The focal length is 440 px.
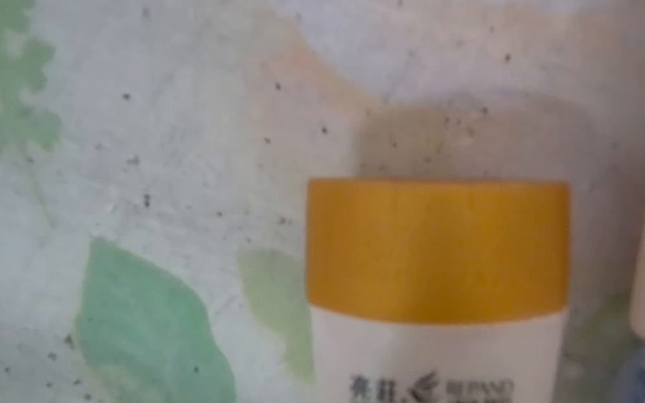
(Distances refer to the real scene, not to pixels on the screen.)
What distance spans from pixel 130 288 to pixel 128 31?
0.151 ft

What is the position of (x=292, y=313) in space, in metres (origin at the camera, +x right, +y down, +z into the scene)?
(-0.006, 0.022, 0.092)

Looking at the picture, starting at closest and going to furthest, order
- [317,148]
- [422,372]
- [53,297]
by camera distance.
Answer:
[422,372] → [317,148] → [53,297]

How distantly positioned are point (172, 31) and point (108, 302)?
5.3cm

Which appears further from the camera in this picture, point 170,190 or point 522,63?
point 170,190

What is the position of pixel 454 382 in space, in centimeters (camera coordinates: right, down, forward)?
(2.0, 2.6, 6.1)

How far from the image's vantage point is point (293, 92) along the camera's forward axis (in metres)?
0.086

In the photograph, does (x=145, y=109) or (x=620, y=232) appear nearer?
(x=620, y=232)

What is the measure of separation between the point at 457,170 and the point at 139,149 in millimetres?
61

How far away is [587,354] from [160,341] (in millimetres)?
90

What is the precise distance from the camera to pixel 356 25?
0.082 metres

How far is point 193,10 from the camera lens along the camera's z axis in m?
0.090

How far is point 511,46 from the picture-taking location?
7.4cm

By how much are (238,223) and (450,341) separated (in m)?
0.049

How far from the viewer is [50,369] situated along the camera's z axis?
4.33 inches

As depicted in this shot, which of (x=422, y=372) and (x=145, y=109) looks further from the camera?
(x=145, y=109)

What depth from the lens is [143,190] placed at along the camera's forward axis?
0.097 metres

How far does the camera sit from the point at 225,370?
0.098m

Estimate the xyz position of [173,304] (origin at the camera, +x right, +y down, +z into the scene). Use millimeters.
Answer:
(-30, 21, 99)

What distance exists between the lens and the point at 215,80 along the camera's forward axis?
0.090 m

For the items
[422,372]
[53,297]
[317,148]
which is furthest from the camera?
[53,297]

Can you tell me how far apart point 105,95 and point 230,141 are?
24mm

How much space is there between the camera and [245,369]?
9.7 cm
